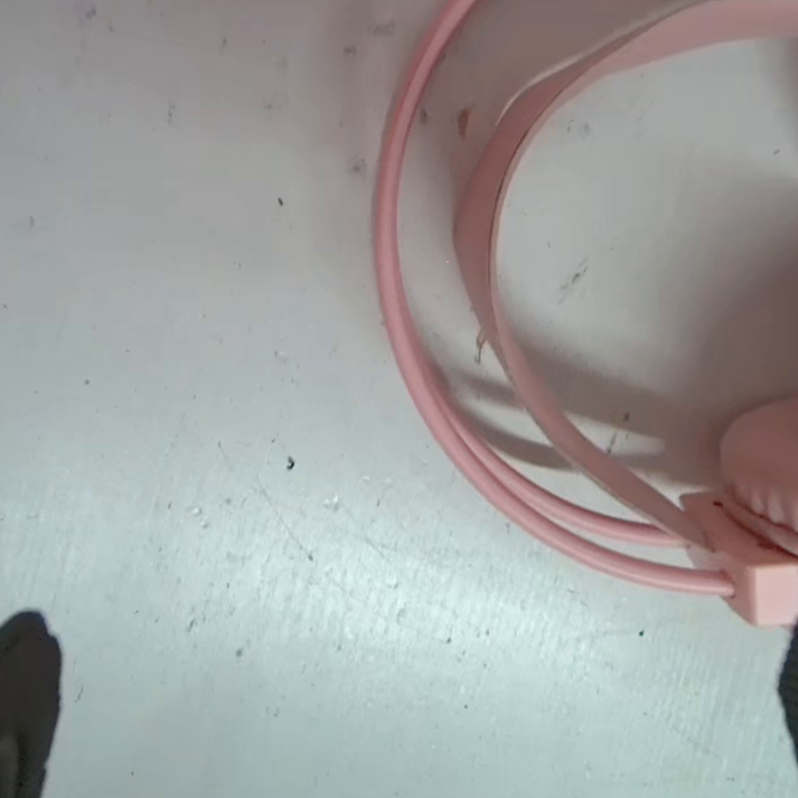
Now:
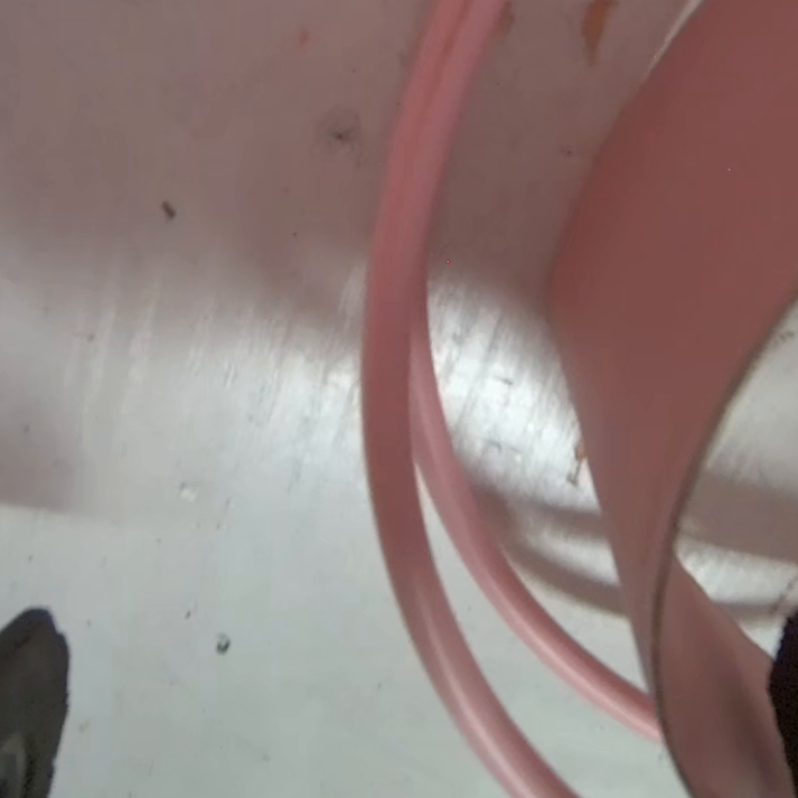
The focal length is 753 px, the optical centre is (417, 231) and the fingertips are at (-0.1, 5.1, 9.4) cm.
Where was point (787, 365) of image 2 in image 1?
[580, 293]
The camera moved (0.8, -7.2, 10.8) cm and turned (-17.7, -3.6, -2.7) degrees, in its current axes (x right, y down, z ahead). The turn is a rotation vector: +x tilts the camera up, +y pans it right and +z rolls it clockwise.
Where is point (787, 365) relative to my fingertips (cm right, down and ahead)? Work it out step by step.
In image 1: (580, 293)
Lens distortion: small
Without the rotation = (580, 293) rotated by (17.7, 3.6, 2.7) degrees = (637, 66)
Parallax in y = 66 − 365 = -299 px
Pixels from centre = 66 − 231 = -165 px
Depth = (focal length × move down − pixels from centre × move ahead) ÷ parallax = (753 × (-7.2) − (-165) × 10.8) ÷ (-299) = (-5421.6 − (-1782)) ÷ (-299) = -3639.6 ÷ (-299) = 12.2 cm
Right of the camera ≈ 6.0 cm
Down from the camera ≈ 2.0 cm
Offset = (right, down, depth) − fingertips = (6.0, 2.0, 12.2) − (-0.1, 5.1, 9.4) = (6.1, -3.1, 2.8) cm
Between the fingers? no
